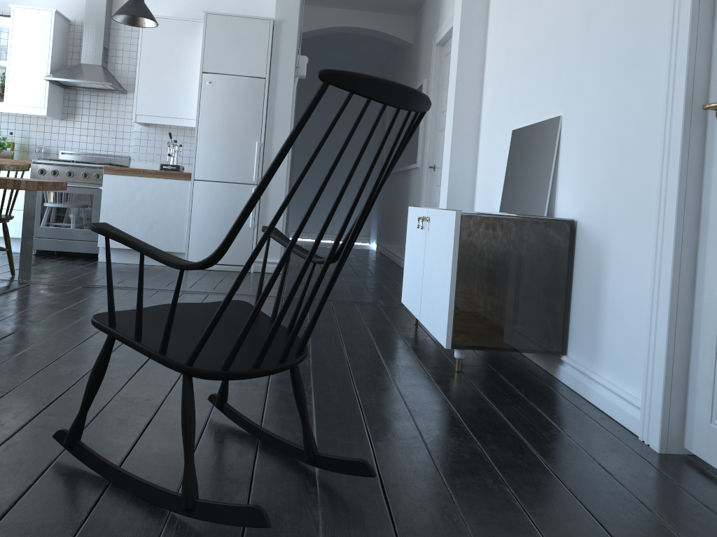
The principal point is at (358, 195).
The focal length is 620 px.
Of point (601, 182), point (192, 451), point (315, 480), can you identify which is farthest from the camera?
point (601, 182)

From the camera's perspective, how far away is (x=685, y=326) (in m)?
2.01

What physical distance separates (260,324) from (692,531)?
4.02 feet

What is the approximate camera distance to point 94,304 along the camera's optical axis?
3.70 metres

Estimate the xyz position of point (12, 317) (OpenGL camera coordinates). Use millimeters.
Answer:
(-1792, -637, -3198)

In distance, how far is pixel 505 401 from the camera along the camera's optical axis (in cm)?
243

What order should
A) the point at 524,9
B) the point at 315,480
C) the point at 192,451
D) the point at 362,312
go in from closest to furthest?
the point at 192,451 → the point at 315,480 → the point at 524,9 → the point at 362,312

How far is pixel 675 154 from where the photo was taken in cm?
204

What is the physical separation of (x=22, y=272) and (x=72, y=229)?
5.29 ft

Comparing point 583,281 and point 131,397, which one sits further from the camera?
point 583,281

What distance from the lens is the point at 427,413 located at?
2213 millimetres

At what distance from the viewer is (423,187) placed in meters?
6.21

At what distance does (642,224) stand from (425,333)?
1641mm

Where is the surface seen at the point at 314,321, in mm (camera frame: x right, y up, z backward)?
(-115, -326, -1589)

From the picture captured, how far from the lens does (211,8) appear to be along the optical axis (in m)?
6.36

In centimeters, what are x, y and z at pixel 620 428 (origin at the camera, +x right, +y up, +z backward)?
(94, -84, -222)

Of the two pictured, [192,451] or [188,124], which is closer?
[192,451]

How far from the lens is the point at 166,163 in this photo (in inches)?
249

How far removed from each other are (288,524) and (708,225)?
154 cm

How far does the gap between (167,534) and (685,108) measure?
192 centimetres

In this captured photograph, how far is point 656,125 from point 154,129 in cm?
519

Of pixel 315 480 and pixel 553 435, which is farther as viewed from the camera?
pixel 553 435

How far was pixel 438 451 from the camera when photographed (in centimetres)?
188
